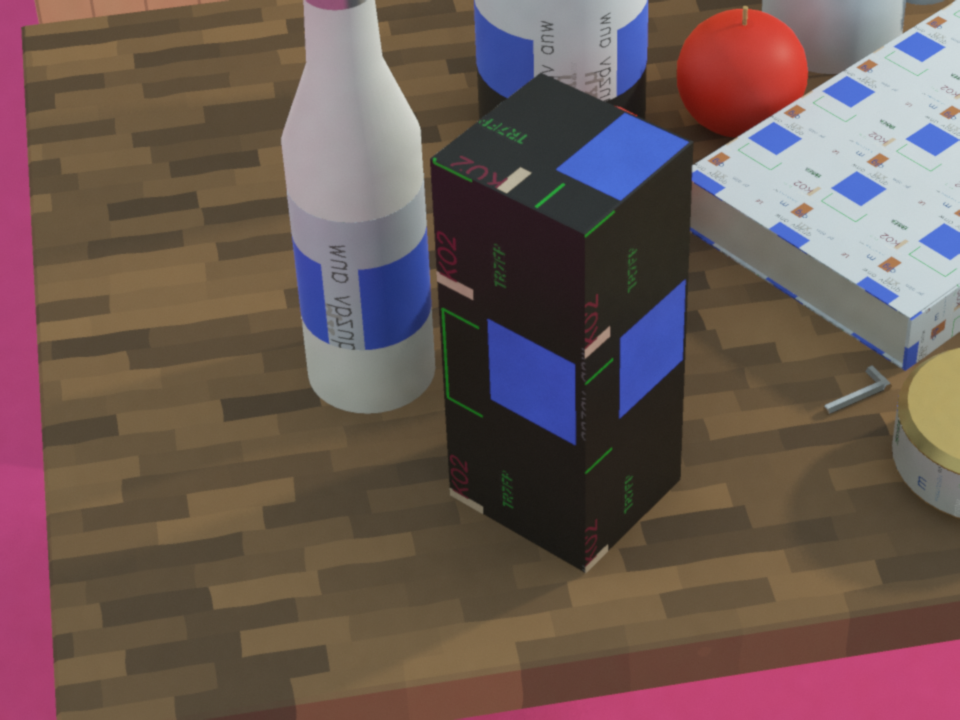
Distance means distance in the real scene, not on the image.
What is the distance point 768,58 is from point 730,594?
0.314 meters

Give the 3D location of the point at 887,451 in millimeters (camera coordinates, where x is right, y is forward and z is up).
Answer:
(183, 1049, -41)

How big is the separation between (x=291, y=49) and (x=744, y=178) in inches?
11.31

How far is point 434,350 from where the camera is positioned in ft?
3.631

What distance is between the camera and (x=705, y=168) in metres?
1.147

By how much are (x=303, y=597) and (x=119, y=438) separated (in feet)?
0.437

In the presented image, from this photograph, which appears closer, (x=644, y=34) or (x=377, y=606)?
(x=377, y=606)

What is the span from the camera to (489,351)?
0.954 m

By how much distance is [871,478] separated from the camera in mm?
1037

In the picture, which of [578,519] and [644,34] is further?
[644,34]

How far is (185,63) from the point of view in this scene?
128.0 cm

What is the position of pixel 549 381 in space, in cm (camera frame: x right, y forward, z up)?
(2.8, 93.8, -0.9)

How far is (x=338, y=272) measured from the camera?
1019 mm

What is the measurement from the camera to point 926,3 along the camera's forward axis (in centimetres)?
125.7

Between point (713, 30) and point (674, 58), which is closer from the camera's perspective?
point (713, 30)

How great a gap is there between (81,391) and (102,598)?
0.131 metres

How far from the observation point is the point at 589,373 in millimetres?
922
